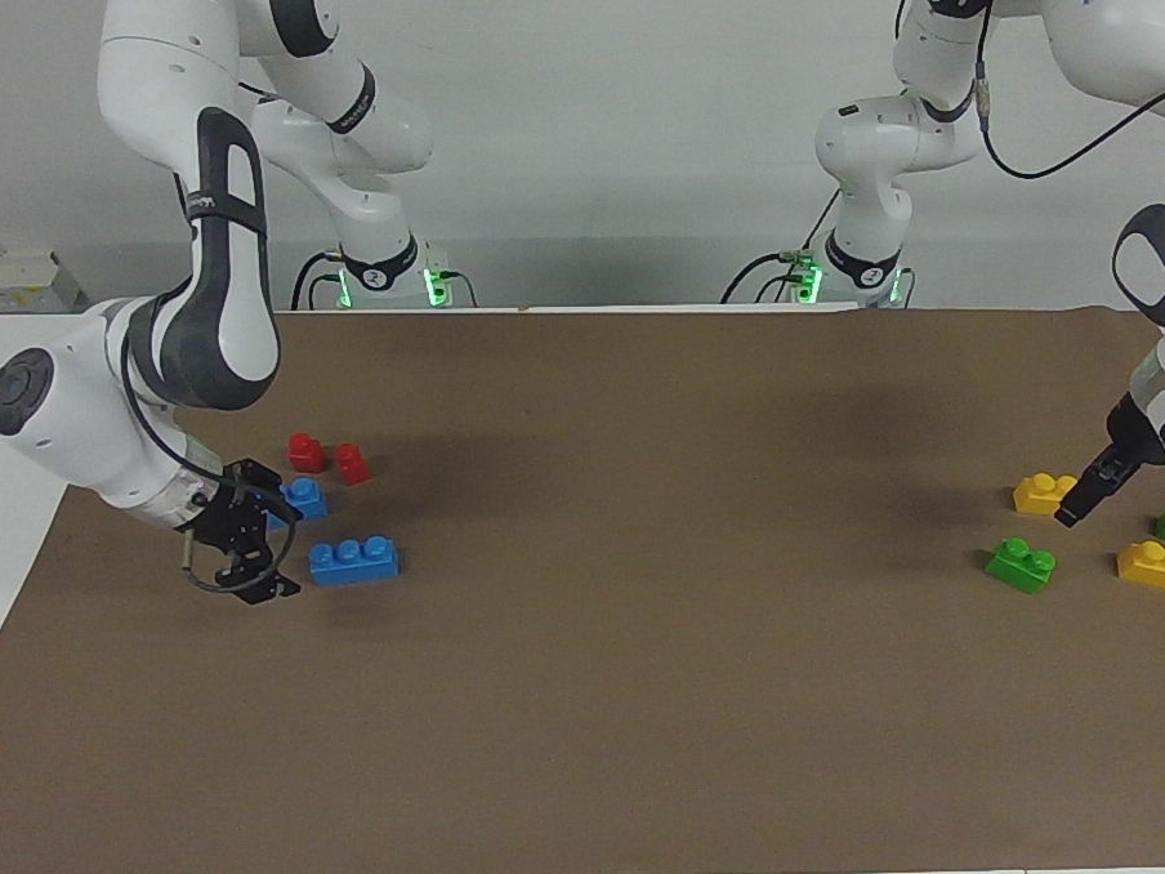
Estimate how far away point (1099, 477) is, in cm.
75.6
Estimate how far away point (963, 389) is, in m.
1.152
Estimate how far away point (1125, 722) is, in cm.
88.0
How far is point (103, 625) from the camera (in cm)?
92.5
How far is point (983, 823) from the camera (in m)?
0.812
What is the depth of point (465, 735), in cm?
86.0
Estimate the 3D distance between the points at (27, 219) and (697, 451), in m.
1.694
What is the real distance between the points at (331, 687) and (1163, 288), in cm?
90.5
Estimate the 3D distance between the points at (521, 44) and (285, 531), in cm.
106.6
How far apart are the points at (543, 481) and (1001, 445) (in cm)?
63.7
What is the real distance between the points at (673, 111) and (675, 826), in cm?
139.9
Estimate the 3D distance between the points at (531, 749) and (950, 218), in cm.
164.6
